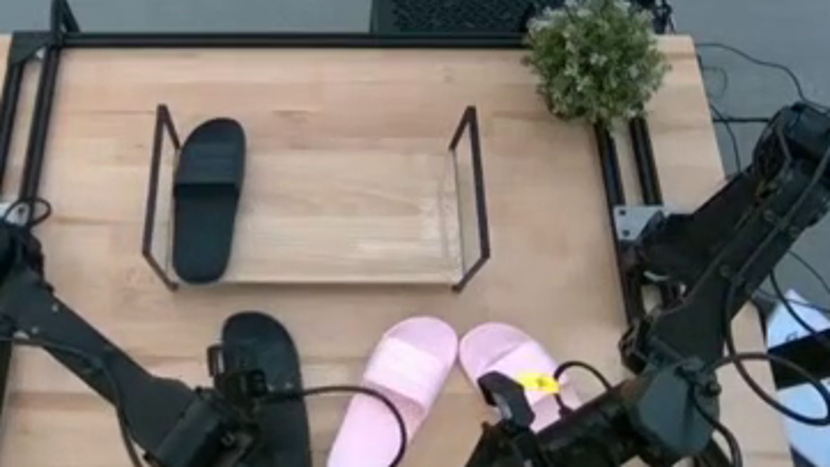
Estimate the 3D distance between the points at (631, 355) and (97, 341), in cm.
45.7
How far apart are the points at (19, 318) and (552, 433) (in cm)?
46.3
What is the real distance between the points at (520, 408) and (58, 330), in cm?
39.0
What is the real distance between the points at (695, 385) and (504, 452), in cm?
15.7
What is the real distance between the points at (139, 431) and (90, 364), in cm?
6.9
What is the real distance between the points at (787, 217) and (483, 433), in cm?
32.3
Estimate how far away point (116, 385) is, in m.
0.623
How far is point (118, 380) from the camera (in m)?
0.624
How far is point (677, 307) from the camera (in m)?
0.651
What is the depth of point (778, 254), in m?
0.633
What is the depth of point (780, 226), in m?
0.634
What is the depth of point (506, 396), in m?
0.585
